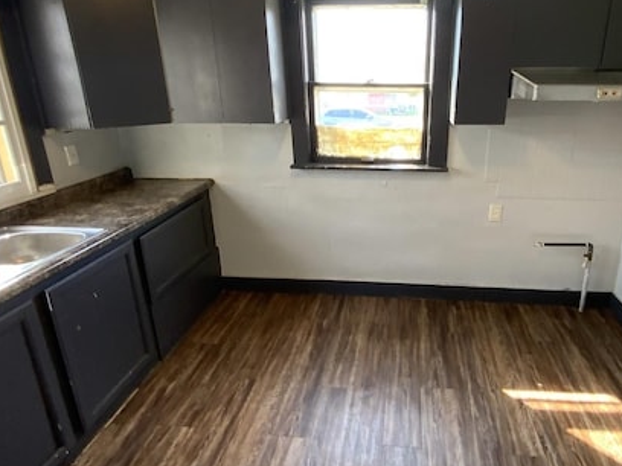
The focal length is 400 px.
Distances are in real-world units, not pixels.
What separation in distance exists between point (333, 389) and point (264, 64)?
6.09 feet

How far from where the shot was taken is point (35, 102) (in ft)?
7.71

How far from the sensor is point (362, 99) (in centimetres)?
256

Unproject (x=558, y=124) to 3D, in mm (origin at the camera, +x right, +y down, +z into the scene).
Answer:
(1546, -679, 2223)

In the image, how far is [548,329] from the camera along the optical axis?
2.47 metres

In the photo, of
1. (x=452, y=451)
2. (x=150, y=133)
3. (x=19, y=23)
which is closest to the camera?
(x=452, y=451)

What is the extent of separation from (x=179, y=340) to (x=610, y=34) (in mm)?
3040

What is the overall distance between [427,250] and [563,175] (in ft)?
3.38

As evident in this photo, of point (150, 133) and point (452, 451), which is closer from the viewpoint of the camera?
point (452, 451)

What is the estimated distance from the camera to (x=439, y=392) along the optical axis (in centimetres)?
213

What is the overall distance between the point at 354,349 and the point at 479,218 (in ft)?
3.93

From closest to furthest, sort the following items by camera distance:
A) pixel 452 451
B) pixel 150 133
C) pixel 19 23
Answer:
pixel 452 451 → pixel 19 23 → pixel 150 133

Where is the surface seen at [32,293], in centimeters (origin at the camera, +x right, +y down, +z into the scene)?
(-103, 21, 174)

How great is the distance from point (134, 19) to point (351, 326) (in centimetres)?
224

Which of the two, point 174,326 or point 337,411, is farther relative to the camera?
point 174,326

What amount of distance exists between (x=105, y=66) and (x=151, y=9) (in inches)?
16.7

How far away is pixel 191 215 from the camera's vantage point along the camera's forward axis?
279cm

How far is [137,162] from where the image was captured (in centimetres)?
305

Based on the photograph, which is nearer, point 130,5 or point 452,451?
point 452,451

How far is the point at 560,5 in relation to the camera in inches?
70.4

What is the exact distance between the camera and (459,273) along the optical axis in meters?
2.80

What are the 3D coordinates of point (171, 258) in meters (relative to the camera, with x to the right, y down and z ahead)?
(-0.80, 0.13, 2.59)

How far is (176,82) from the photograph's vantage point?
8.17 feet
